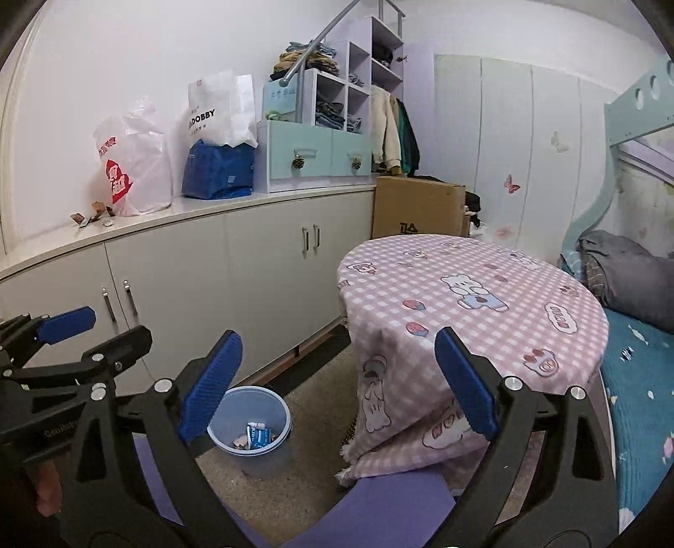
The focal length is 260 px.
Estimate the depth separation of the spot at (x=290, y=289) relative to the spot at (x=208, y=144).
256mm
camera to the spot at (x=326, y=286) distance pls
1256mm
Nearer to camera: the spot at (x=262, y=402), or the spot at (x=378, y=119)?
the spot at (x=262, y=402)
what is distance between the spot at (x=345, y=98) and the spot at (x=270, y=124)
541mm
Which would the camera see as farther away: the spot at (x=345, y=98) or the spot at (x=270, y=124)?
the spot at (x=345, y=98)
